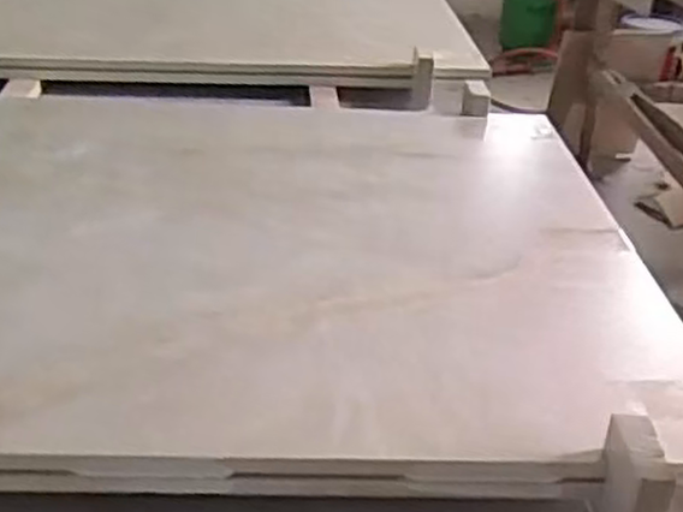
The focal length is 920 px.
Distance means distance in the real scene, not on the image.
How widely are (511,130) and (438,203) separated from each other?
0.15m

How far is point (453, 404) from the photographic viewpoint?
0.42m

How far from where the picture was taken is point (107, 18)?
2.984ft

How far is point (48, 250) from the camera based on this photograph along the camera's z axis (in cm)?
51.7

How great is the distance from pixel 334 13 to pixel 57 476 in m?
0.74

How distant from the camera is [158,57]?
83.2cm

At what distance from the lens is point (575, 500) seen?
0.40m

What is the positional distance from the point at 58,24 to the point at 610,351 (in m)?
0.67

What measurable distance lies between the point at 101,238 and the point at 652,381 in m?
0.31

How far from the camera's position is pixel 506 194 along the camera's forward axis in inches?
24.19

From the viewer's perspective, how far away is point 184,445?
379mm

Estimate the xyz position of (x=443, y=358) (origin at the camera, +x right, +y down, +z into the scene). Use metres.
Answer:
(0.050, 0.050, 0.449)

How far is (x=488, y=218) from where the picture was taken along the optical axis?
0.58 meters

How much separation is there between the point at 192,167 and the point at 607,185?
86.85 inches

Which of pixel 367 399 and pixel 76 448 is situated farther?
pixel 367 399

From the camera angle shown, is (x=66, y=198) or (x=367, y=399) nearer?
(x=367, y=399)

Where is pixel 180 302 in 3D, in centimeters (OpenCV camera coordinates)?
(-8.4, 2.4, 48.0)

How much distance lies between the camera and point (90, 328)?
45.3cm

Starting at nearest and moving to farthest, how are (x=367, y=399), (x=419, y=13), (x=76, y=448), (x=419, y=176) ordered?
(x=76, y=448)
(x=367, y=399)
(x=419, y=176)
(x=419, y=13)

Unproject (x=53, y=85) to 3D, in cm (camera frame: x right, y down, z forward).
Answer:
(-26.1, -15.4, 82.7)

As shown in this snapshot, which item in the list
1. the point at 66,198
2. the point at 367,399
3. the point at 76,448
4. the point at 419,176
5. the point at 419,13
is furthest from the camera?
the point at 419,13

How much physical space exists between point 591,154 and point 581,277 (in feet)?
7.35

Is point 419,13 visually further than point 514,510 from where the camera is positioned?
Yes
